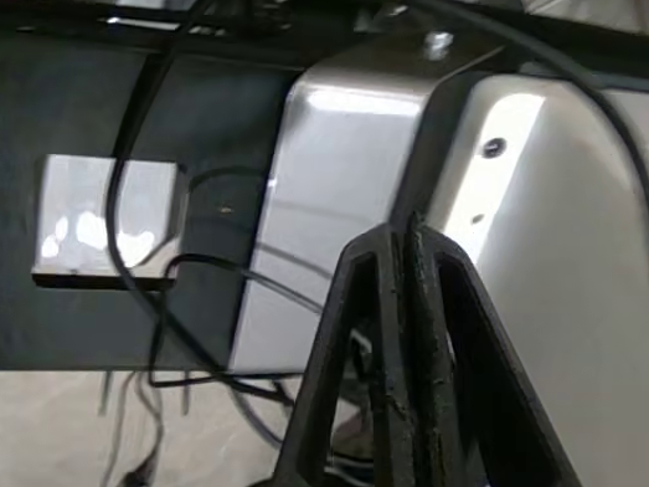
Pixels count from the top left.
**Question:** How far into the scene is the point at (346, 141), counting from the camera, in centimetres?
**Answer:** 30.0 centimetres

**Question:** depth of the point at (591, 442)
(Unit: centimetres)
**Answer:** 28.1 centimetres

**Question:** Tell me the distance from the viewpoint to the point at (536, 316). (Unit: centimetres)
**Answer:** 31.3 centimetres

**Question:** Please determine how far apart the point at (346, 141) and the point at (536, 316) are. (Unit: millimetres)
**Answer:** 99 millimetres

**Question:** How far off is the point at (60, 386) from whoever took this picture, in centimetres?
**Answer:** 146.5 centimetres

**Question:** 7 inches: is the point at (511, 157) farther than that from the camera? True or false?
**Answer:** True

